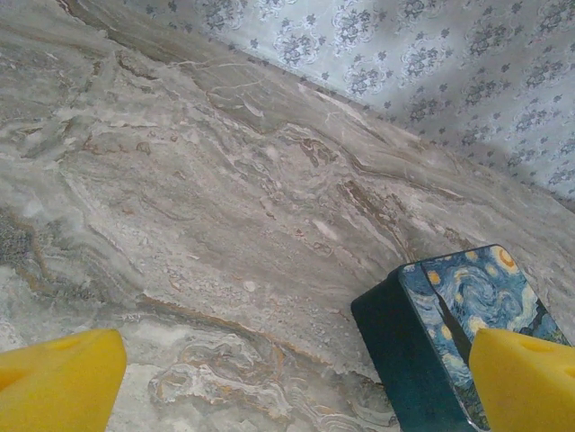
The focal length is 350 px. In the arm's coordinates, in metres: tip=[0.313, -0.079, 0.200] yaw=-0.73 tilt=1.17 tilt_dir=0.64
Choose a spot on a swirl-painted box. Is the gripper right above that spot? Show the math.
Swirl-painted box: pixel (420, 319)
Where the gripper would land: below the picture
Offset right in the picture ~ 0.155 m
Offset up in the picture ~ 0.077 m
Picture right, in the arm's axes = (cos(yaw), sin(yaw)) = (cos(-0.73), sin(-0.73)) = (0.745, -0.667)
Picture up, in the arm's axes = (-sin(yaw), cos(yaw)) = (0.667, 0.745)
Move = offset right * picture right + offset up * picture up = 0.155 * (0.745, -0.667) + 0.077 * (0.667, 0.745) = (0.167, -0.046) m
Target = tip + move = (0.313, -0.079) + (0.167, -0.046) = (0.480, -0.125) m
Length of the move = sqrt(0.167**2 + (-0.046)**2) = 0.173 m
Lined up (within 0.02 m)? 0.173 >= 0.02, so no
